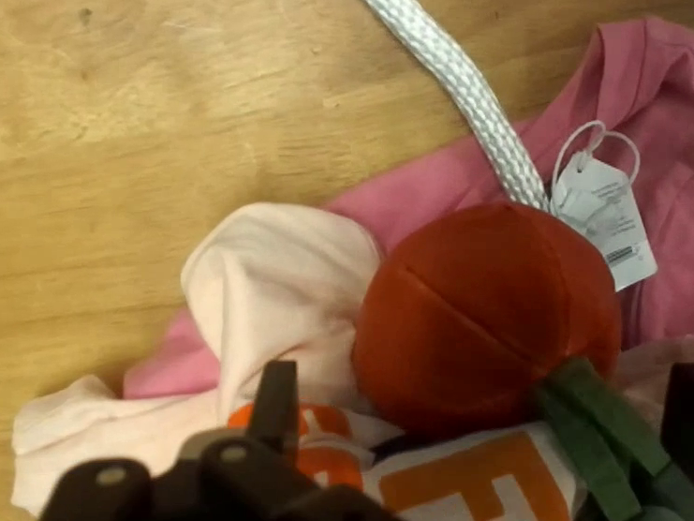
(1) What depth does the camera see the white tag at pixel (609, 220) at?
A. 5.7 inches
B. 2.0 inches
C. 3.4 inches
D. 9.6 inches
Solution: D
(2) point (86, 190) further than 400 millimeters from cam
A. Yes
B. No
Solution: B
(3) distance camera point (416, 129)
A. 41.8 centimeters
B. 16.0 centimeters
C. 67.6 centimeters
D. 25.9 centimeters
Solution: D
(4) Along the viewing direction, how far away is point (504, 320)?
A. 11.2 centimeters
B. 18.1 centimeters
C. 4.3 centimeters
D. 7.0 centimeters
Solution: B
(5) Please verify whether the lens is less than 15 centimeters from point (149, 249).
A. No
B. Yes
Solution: A
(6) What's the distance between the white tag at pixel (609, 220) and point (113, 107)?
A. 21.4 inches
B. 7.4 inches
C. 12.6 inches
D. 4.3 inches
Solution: B
